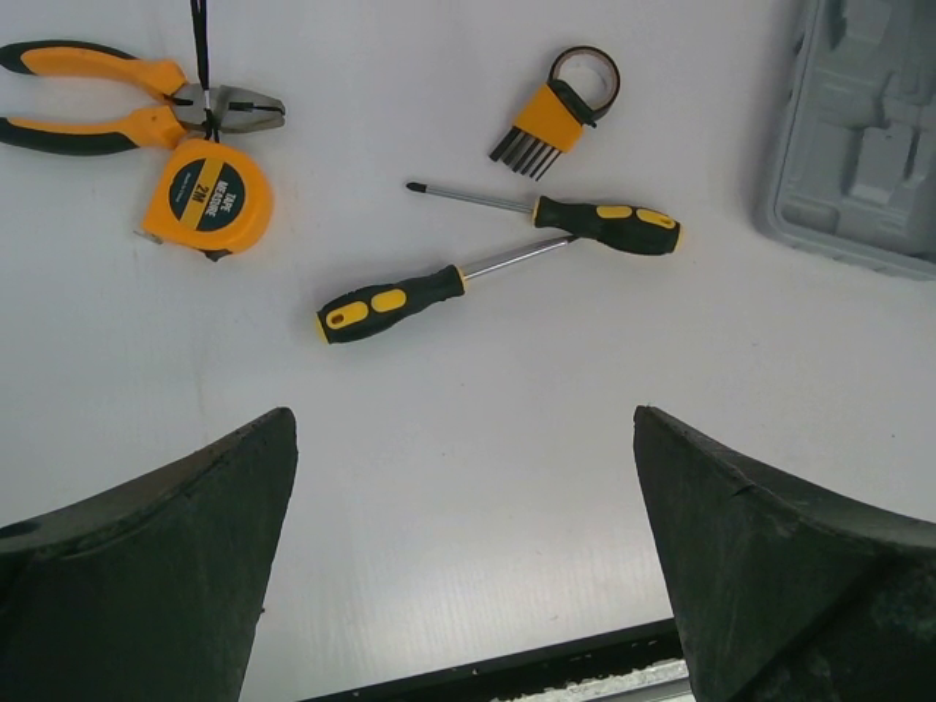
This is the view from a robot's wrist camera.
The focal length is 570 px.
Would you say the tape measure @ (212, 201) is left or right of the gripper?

Left.

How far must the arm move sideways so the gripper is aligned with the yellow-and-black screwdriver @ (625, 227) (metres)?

0.087 metres to the right.

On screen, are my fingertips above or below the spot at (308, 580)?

Above.

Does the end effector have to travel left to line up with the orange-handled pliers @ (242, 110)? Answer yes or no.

Yes.

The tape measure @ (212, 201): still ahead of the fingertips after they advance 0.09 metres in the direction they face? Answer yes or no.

Yes.

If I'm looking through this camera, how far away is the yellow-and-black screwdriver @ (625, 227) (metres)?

Roughly 0.312 metres.

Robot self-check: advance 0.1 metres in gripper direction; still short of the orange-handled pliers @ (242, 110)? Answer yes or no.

Yes.

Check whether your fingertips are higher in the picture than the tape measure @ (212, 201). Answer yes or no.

No.

